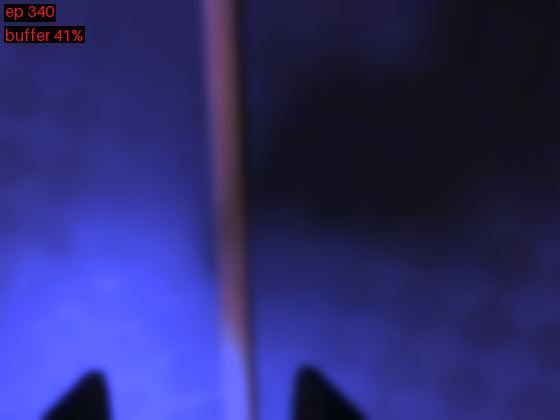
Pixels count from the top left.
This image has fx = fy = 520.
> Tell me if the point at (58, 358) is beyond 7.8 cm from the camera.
yes
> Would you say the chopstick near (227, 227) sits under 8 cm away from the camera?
no
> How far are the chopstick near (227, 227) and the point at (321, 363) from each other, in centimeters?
4.4
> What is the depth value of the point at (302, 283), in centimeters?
13.8
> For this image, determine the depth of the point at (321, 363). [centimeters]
14.0
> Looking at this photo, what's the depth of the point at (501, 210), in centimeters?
13.7
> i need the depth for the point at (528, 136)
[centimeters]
13.5
